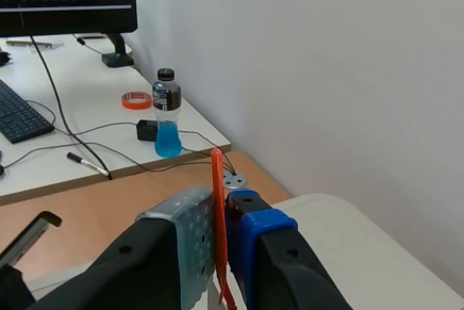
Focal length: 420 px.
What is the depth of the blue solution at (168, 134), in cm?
105.0
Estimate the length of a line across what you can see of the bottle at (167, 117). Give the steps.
True size: about 22.0 cm
Opposite edges: (165, 68), (170, 155)
Size in the image = sqrt((170 - 165)^2 + (155 - 68)^2) = 87 px
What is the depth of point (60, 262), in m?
0.772
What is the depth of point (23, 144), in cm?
104.4
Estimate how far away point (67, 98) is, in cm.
125.7
